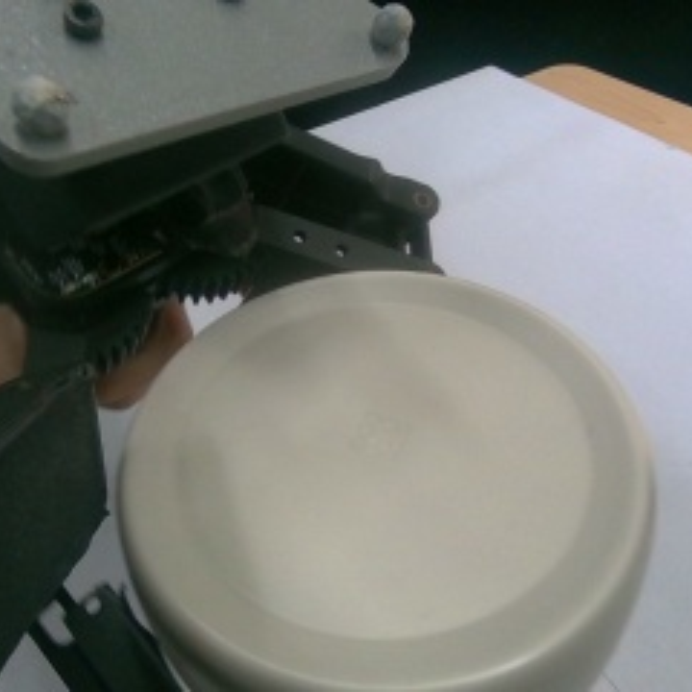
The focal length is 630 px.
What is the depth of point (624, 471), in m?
0.074
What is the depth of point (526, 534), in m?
0.070
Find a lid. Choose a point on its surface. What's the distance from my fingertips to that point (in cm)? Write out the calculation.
Where the fingertips would meet: pixel (403, 382), depth ≈ 11.2 cm
Lid: pixel (387, 471), depth ≈ 7.6 cm
Ahead = object depth - fingertip depth = 7.6 - 11.2 = -3.6 cm
Right of the fingertips ≈ -0.5 cm
Down from the fingertips ≈ 0.9 cm
Straight-line distance = sqrt(ahead^2 + right^2 + down^2) = sqrt((-3.6)^2 + (-0.5)^2 + 0.9^2) = 3.7 cm
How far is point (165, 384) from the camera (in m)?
0.084
